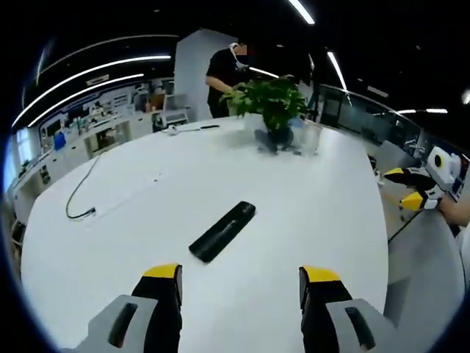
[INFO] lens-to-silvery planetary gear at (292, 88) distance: No silvery planetary gear in this image
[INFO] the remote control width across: 4.1 cm
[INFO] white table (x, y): (309, 198)
